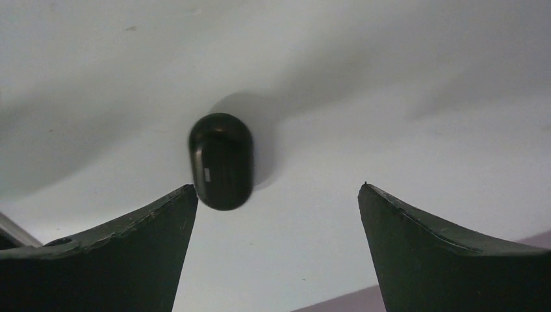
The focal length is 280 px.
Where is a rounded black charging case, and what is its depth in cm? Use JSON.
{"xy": [221, 136], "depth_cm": 16.4}
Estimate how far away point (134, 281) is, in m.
0.09
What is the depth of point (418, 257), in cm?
8.6
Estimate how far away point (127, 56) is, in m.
0.15
